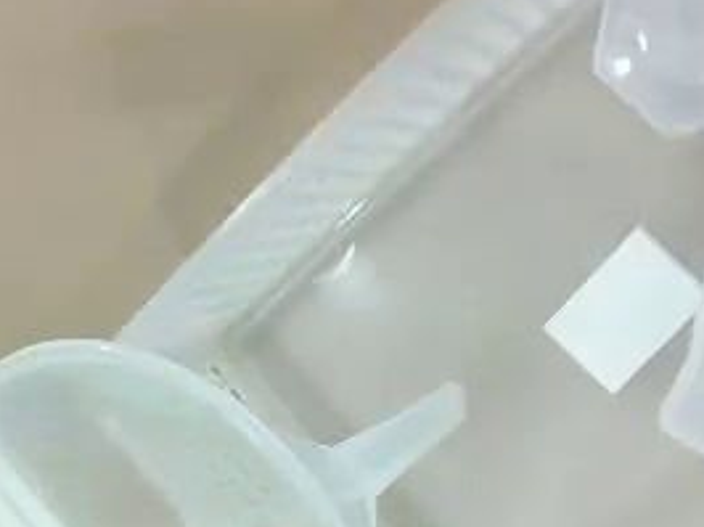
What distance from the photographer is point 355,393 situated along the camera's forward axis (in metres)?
0.374

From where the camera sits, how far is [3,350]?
0.436 meters

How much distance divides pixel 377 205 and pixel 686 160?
11.5 cm

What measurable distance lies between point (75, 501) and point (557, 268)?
218 mm

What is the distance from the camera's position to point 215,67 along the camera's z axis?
0.377 m

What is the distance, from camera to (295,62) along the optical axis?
0.366 meters

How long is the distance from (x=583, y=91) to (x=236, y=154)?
13.7cm

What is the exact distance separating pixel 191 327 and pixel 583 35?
0.174 metres

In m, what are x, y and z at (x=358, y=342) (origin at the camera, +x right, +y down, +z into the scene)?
(0.003, 0.030, 0.371)

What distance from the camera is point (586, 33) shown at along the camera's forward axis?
326mm

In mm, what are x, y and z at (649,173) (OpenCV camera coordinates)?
(103, -33, 324)

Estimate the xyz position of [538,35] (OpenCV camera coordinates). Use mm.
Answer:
(65, -81, 328)

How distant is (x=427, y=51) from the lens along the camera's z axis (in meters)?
0.281

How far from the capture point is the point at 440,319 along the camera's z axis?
0.358 metres

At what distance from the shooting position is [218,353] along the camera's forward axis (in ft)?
1.281

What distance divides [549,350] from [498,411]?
0.030 meters

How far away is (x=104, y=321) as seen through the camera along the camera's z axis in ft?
1.355
